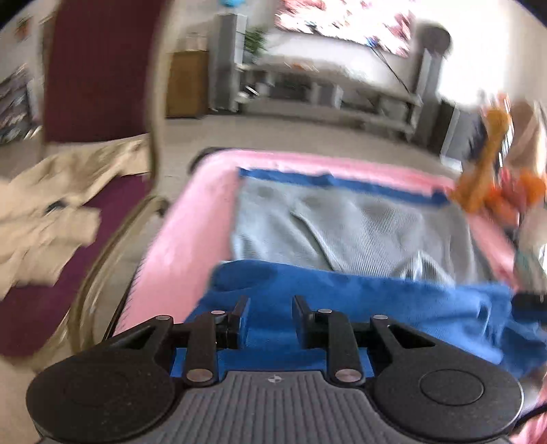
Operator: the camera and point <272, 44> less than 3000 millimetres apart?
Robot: yes
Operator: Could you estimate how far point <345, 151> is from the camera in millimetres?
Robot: 1698 millimetres
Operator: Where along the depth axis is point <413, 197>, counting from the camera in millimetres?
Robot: 463 millimetres
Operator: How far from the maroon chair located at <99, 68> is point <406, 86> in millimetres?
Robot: 2491 millimetres
